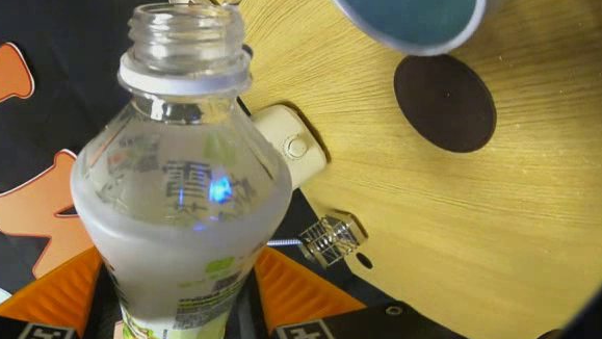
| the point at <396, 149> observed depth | 0.448 m. |
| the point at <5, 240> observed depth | 0.596 m. |
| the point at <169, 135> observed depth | 0.078 m. |
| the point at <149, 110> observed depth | 0.075 m. |
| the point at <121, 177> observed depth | 0.075 m. |
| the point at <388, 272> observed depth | 0.728 m. |
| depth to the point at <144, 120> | 0.078 m. |
